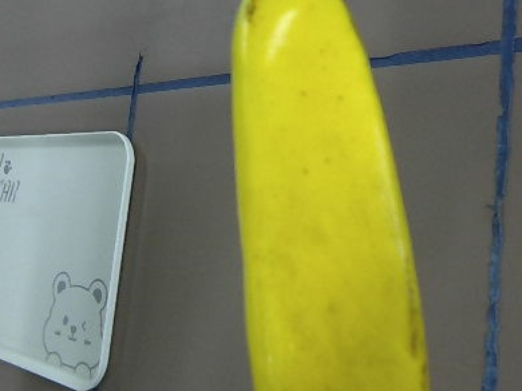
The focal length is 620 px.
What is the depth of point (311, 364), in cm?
11.4
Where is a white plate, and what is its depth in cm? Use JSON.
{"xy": [27, 291], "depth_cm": 73.2}
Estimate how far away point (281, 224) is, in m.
0.120
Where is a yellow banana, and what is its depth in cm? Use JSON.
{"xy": [333, 307], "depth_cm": 11.5}
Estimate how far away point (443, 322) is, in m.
0.416
